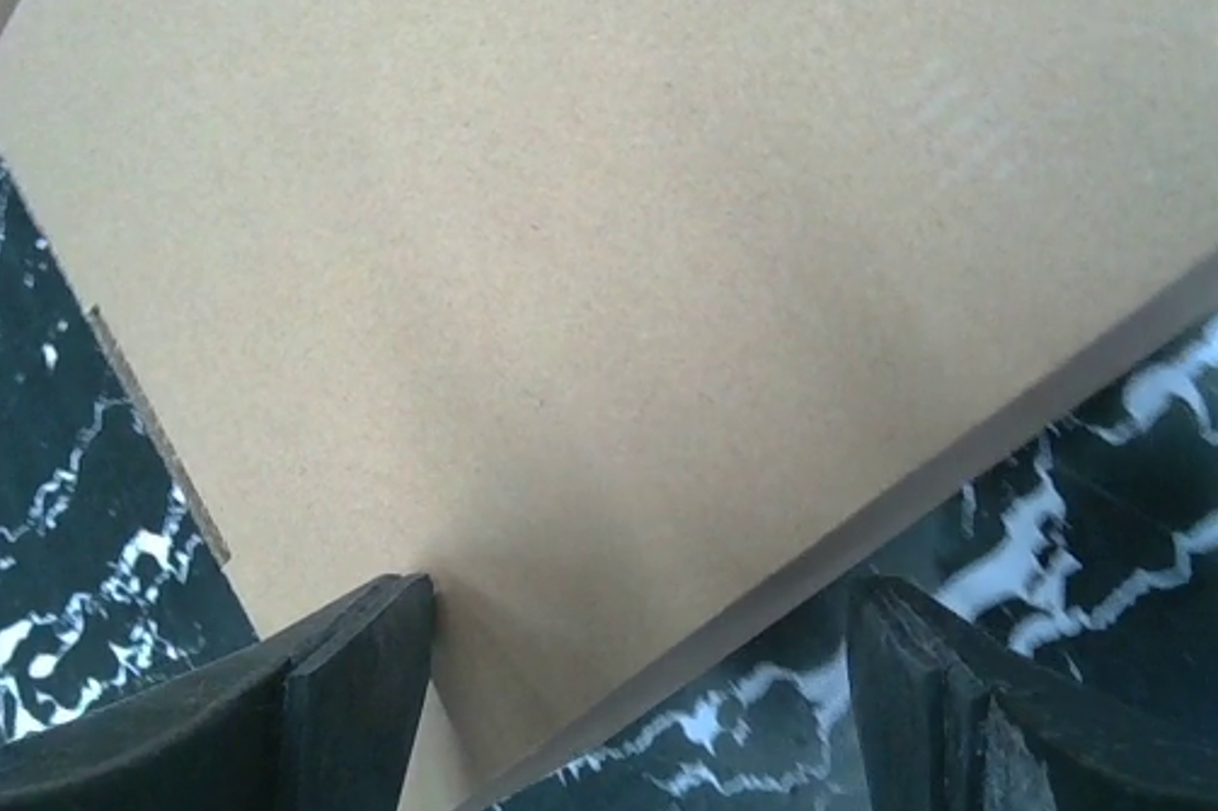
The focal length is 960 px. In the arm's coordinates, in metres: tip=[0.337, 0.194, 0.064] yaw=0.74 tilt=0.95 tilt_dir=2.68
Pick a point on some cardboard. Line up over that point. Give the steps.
Cardboard: at (579, 257)
Going straight down, the gripper lands at: (635, 593)
Gap right in the image ≈ -0.006 m
Gap up in the image ≈ 0.051 m
Image right, in the arm's axes = (cos(yaw), sin(yaw)) = (cos(0.74), sin(0.74)) = (0.738, 0.674)
Image up, in the arm's axes = (-sin(yaw), cos(yaw)) = (-0.674, 0.738)
Move = gap right × image right + gap up × image up = -0.006 × (0.738, 0.674) + 0.051 × (-0.674, 0.738) = (-0.039, 0.034) m
Goal = tip + move = (0.337, 0.194) + (-0.039, 0.034) = (0.298, 0.228) m
Length of the move = √((-0.039)² + 0.034²) = 0.052 m
Lined up to begin with (within 0.02 m)? 0.052 ≥ 0.02, so no
